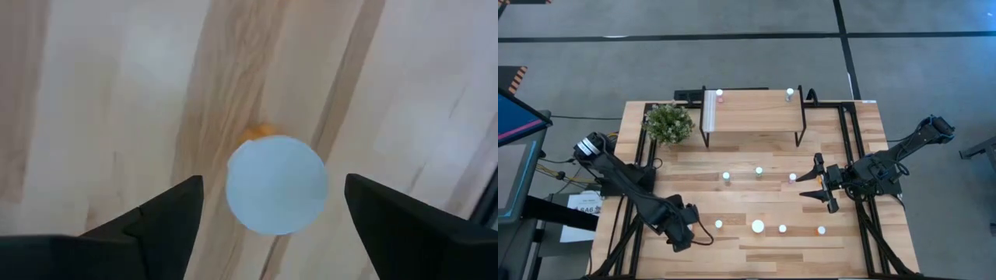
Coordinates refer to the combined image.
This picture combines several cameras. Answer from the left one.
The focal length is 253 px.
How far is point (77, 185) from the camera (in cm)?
17.3
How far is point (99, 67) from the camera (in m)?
0.158
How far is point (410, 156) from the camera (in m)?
0.186
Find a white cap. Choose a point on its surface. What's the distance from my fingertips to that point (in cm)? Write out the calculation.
Where the fingertips would meet: pixel (274, 186), depth ≈ 11.0 cm
White cap: pixel (277, 185), depth ≈ 11.4 cm
Ahead = object depth - fingertip depth = 11.4 - 11.0 = 0.4 cm
Right of the fingertips ≈ 0.2 cm
Down from the fingertips ≈ 0.1 cm
Straight-line distance = sqrt(ahead^2 + right^2 + down^2) = sqrt(0.4^2 + 0.2^2 + 0.1^2) = 0.5 cm
